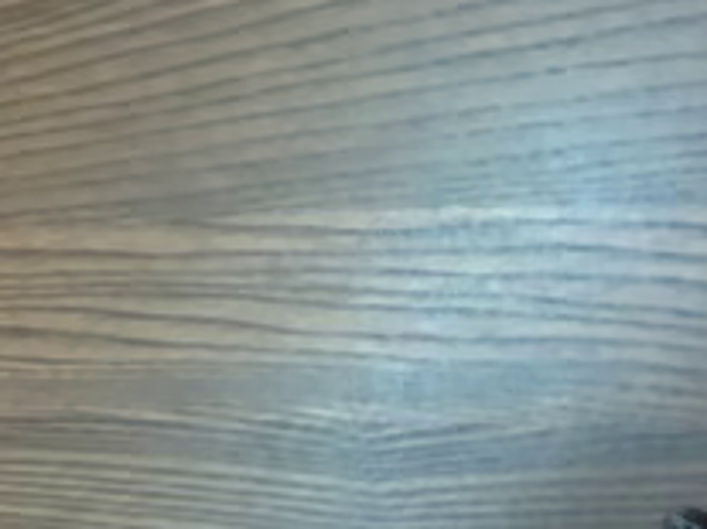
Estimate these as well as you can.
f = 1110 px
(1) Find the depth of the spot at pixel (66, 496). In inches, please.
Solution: 16.2
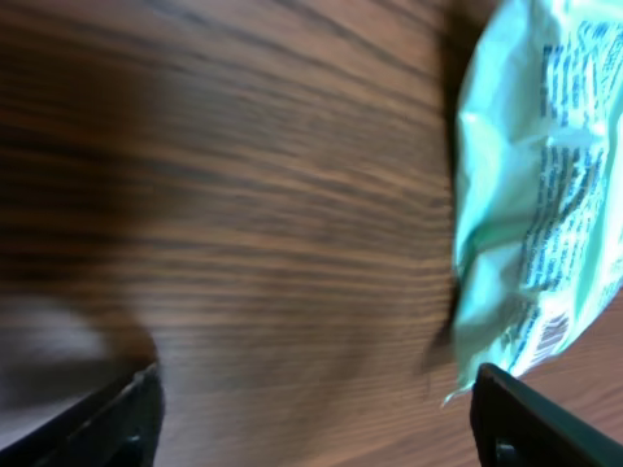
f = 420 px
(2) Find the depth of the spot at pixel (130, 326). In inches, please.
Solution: 3.9
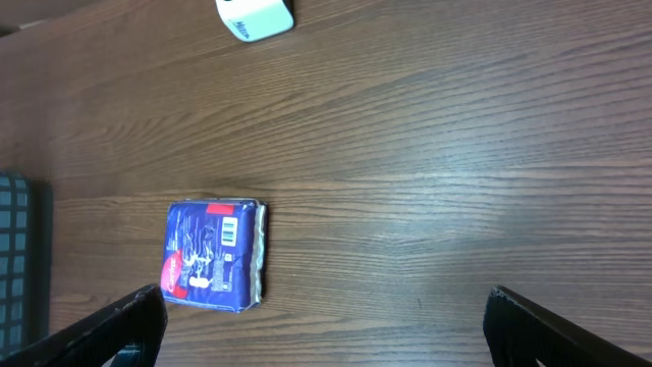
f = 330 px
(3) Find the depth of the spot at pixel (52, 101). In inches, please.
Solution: 25.3
